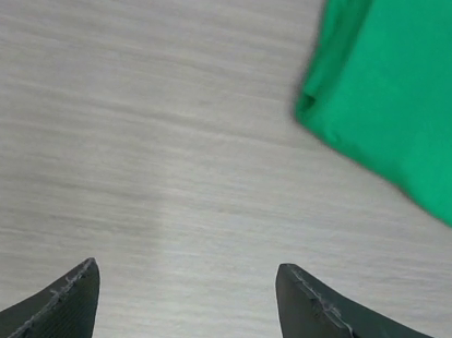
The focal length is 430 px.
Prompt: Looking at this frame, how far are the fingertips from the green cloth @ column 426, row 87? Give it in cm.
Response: 35

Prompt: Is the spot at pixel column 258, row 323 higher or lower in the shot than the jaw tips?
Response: lower

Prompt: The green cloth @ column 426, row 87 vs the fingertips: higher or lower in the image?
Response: higher

